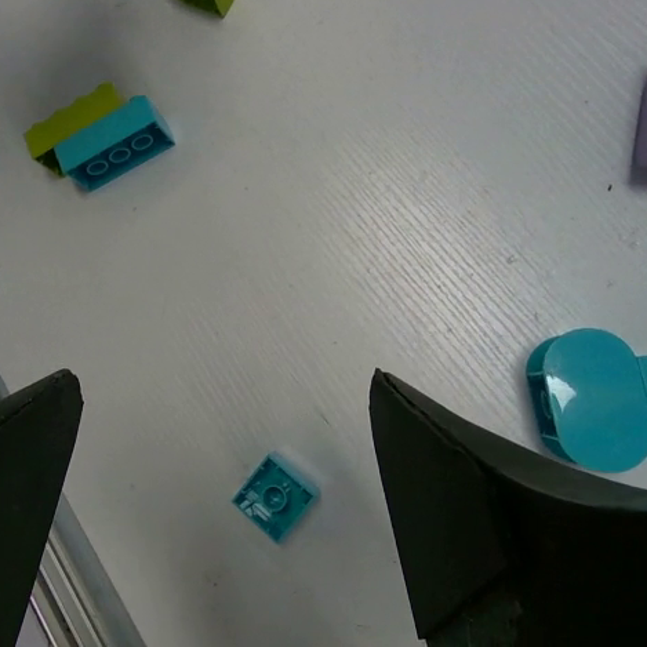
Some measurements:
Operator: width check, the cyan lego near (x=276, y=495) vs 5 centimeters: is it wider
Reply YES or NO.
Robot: NO
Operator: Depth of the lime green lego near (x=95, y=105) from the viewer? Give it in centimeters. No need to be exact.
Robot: roughly 32 centimeters
